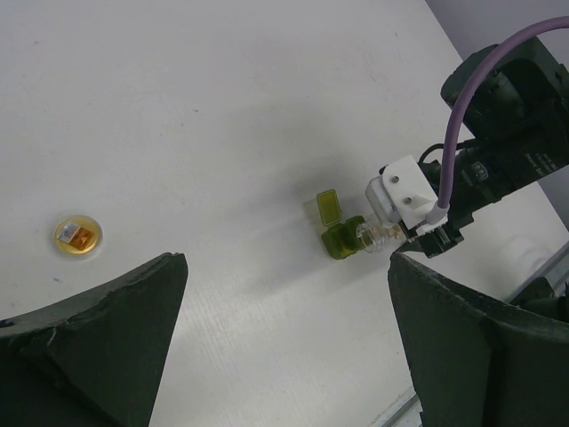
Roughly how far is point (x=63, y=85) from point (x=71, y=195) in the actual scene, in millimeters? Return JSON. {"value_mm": 125}
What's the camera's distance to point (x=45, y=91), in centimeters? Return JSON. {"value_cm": 35.4}
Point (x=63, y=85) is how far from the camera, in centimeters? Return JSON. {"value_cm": 36.4}
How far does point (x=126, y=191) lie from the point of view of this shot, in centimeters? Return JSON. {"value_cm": 35.4}
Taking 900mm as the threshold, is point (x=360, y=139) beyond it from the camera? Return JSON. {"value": false}
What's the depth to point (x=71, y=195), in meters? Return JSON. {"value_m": 0.331}
